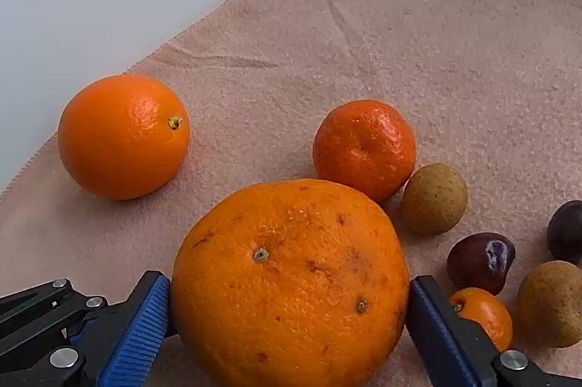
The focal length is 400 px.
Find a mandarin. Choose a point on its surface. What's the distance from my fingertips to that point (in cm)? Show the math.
Where the fingertips would meet: at (287, 285), depth ≈ 12.9 cm
Mandarin: at (364, 149), depth ≈ 14.3 cm
Forward = object depth − fingertip depth = 14.3 − 12.9 = 1.4 cm
Right of the fingertips ≈ 2.8 cm
Down from the fingertips ≈ -4.7 cm
Distance = √(forward² + right² + down²) = √(1.4² + 2.8² + (-4.7)²) = 5.6 cm
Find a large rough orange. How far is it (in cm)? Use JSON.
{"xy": [292, 289], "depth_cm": 9.5}
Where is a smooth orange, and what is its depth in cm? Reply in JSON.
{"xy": [123, 136], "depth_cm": 16.9}
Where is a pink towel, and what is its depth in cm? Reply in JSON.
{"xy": [507, 61], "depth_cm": 17.6}
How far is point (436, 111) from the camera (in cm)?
17.5
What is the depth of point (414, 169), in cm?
16.2
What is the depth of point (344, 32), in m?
0.226
